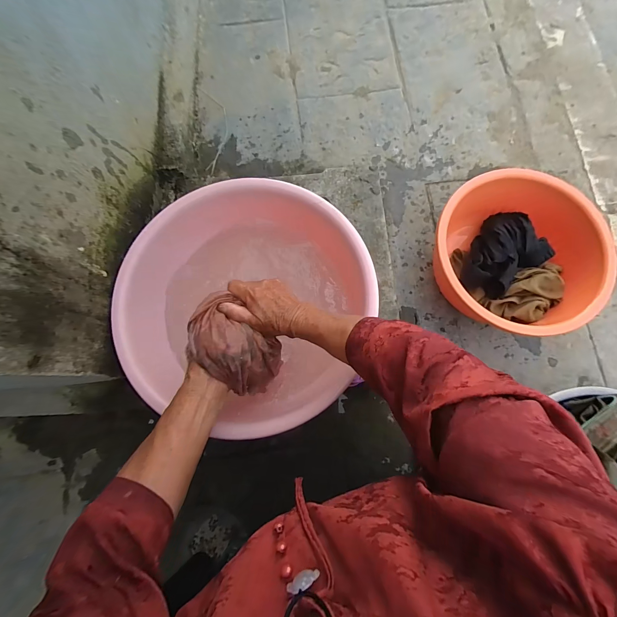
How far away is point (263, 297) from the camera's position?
1.354 ft

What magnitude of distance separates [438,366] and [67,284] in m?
0.50

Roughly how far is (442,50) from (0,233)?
1.15m

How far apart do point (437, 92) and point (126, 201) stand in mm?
869

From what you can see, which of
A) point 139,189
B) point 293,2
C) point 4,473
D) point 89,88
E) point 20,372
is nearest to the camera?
point 20,372

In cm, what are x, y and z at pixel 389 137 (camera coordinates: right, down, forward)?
(22.0, -46.7, 80.8)

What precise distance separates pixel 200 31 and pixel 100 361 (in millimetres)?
1019

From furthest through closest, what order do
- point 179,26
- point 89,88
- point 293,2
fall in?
1. point 293,2
2. point 179,26
3. point 89,88

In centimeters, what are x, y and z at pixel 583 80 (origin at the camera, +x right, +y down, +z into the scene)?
(78.6, -65.4, 84.8)

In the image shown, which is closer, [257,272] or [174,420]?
[174,420]

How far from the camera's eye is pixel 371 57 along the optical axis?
873 millimetres

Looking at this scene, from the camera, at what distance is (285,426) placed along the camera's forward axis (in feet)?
1.51

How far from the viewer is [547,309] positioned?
625mm

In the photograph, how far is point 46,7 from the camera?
1.385 feet

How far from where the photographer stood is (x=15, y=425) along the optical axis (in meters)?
0.70

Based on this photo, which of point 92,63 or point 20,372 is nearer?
point 20,372

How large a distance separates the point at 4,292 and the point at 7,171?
0.14m

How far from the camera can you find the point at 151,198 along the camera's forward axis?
2.228 ft

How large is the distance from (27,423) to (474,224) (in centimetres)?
118.6

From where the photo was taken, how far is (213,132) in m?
0.81

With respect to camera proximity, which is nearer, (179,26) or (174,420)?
(174,420)

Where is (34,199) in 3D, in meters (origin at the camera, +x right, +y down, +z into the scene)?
(-0.350, -0.140, 0.379)

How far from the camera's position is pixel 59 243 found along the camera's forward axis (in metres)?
0.41
